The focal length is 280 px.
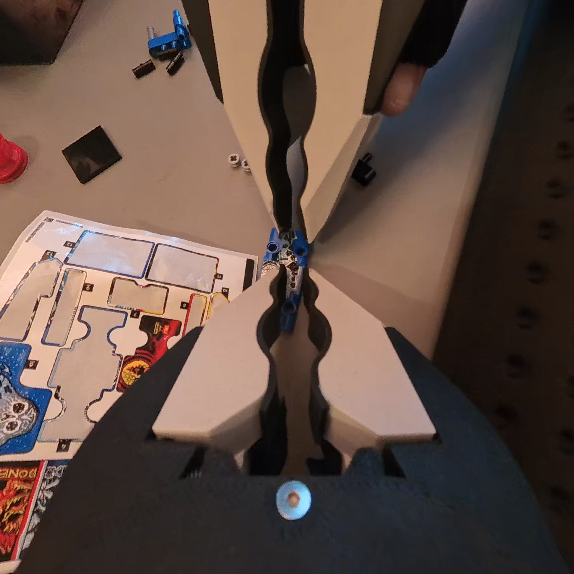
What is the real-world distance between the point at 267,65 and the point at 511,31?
7.23 inches

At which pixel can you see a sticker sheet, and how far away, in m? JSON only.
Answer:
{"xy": [112, 293], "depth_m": 0.132}

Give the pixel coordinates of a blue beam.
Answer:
[290,276]

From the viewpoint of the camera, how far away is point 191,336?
0.092 metres

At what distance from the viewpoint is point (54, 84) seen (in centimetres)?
22.9

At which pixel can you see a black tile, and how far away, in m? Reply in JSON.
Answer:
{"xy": [90, 155], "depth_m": 0.202}

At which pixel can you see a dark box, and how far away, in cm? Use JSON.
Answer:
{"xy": [20, 8], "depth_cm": 21.0}

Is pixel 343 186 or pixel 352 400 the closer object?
pixel 352 400

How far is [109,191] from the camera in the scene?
0.195m

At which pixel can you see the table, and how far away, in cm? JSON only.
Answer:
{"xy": [184, 119], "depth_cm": 20.3}

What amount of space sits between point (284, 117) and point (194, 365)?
0.364 feet

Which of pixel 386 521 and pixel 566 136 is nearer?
pixel 386 521

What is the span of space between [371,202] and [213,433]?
14.7cm

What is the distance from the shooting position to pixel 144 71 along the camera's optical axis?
0.217m

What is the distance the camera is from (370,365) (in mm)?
79

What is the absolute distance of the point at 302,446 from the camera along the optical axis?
0.444 ft

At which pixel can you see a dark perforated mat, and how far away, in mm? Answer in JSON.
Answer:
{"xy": [550, 258], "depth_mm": 124}

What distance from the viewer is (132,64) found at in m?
0.224

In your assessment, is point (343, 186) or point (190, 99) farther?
point (190, 99)

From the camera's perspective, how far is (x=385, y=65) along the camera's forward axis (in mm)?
91

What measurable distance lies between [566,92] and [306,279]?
166 mm

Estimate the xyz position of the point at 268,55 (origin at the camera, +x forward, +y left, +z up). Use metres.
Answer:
(0.108, 0.006, 0.084)

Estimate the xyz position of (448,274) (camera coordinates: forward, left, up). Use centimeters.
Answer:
(14.9, -8.7, 0.6)
